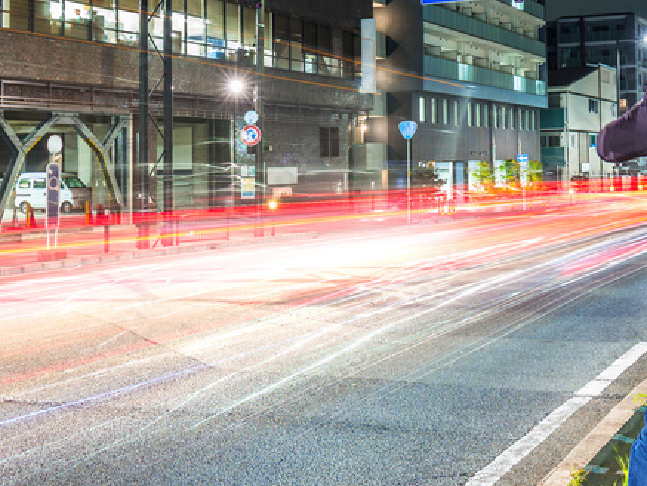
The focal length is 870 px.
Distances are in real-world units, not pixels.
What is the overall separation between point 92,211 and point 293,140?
999 centimetres

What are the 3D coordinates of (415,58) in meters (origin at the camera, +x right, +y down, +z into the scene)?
(5.34, -10.74, 49.83)

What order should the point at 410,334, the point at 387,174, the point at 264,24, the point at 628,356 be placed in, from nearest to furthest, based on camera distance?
the point at 628,356 → the point at 410,334 → the point at 264,24 → the point at 387,174

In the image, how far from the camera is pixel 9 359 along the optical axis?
29.2 feet

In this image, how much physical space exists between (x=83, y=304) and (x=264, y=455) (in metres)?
7.38

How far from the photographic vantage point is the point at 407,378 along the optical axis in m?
7.58

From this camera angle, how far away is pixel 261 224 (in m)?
28.0

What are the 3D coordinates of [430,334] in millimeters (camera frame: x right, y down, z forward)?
(1181, 983, 9609)

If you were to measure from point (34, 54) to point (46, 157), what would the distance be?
17.8ft

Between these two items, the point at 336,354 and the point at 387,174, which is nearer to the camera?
the point at 336,354

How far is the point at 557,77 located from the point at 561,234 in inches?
2196

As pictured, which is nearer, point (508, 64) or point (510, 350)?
point (510, 350)

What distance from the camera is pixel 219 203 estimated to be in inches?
1361

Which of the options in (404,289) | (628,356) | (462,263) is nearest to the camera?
(628,356)

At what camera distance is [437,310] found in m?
11.2

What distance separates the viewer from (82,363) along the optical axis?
8.58 m

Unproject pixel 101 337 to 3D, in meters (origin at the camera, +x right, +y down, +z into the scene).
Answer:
(-2.31, 0.96, 9.90)

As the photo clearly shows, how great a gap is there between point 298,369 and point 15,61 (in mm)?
20878

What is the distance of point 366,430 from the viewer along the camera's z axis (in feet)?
20.1

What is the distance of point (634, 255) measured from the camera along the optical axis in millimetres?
17725

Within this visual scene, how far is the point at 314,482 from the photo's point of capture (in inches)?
203

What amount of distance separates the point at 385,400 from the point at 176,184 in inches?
1083

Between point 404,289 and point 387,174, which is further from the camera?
point 387,174
